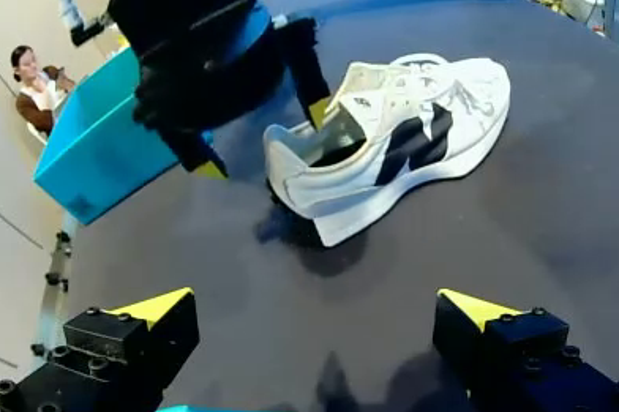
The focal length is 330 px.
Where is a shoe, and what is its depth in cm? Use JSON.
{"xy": [409, 122], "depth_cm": 28.1}
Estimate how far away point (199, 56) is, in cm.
12.8
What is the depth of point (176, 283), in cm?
35.7
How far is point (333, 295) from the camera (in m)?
0.289
